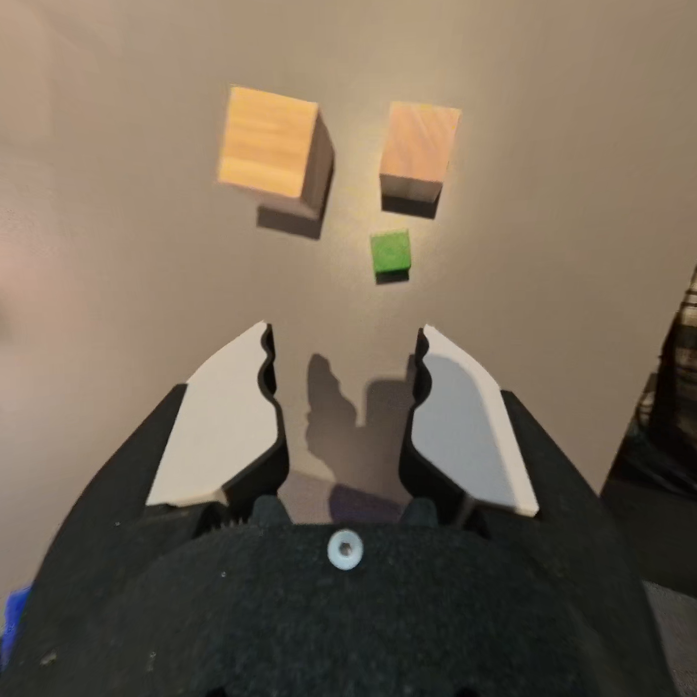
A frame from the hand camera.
the grey table at (113, 264) distance from lens - 24.9 cm.
the small green cube at (389, 251) distance from lens - 19.3 cm.
the smaller wooden cube at (418, 149) distance from lens - 16.8 cm.
the large wooden cube at (269, 145) distance from lens - 16.8 cm.
the spot at (384, 54) distance from lens - 19.5 cm.
